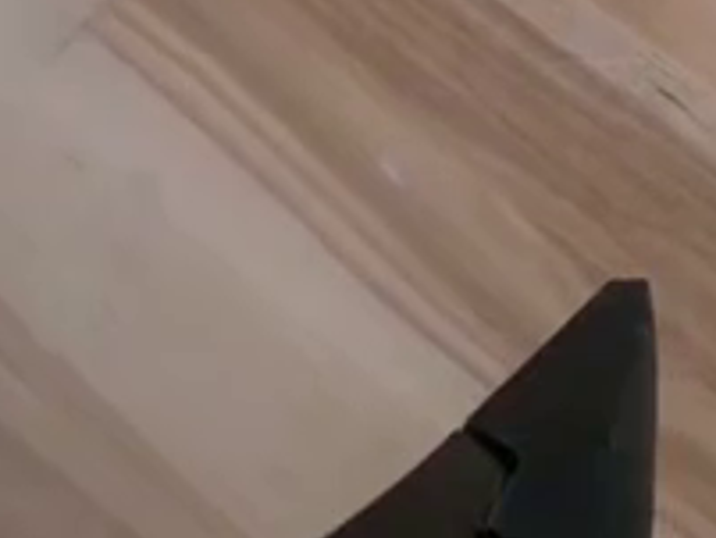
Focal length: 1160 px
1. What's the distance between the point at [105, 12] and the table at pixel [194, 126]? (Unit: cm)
About 3.3 cm, straight-line.
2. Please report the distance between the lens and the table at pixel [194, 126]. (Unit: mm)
256 mm.
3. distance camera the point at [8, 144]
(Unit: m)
The point at [8, 144] sits about 0.264 m away.
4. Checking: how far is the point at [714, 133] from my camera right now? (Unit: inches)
Estimated at 9.1 in.
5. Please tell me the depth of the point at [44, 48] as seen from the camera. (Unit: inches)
Close to 10.4 in.
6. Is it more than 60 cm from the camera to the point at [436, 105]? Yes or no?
No.
